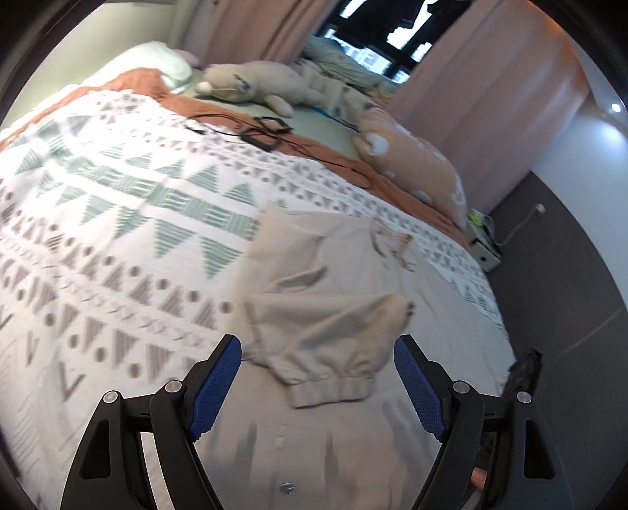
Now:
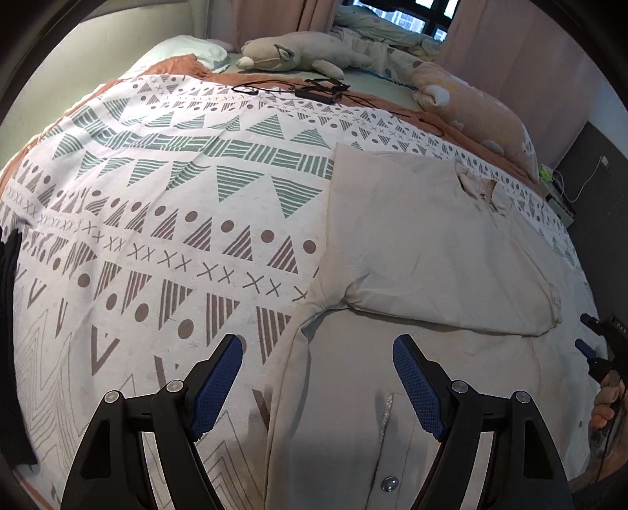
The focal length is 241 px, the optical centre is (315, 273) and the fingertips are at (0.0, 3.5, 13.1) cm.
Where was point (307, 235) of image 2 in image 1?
[225, 297]
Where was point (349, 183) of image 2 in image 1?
[266, 247]
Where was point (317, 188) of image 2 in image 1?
[239, 250]
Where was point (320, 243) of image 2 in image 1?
[236, 304]
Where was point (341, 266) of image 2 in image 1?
[250, 327]
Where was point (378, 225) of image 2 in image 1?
[285, 289]
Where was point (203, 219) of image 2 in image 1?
[142, 275]
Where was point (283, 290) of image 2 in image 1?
[205, 344]
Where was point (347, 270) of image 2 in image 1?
[253, 332]
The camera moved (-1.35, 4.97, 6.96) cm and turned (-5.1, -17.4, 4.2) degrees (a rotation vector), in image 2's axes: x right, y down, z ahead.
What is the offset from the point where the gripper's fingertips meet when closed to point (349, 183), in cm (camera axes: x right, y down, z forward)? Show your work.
Match in image 1: (266, 247)
Lens distortion: too large to triangulate
Estimated depth ≈ 30.8 cm
Right of the camera ≈ 4.5 cm
Down from the camera ≈ -12.1 cm
Offset = (right, down, depth) - fingertips = (4.5, -12.1, 30.8) - (0.0, 3.5, 13.1) = (4.5, -15.6, 17.7) cm
Is that point where the fingertips would close? no
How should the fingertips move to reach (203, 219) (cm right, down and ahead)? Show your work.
Match in image 1: (142, 275)
Lens distortion: too large to triangulate
Estimated depth ≈ 24.0 cm
Right of the camera ≈ -12.4 cm
Down from the camera ≈ -5.9 cm
Offset = (right, down, depth) - fingertips = (-12.4, -5.9, 24.0) - (0.0, 3.5, 13.1) = (-12.4, -9.4, 10.9) cm
Is that point where the fingertips would close? no
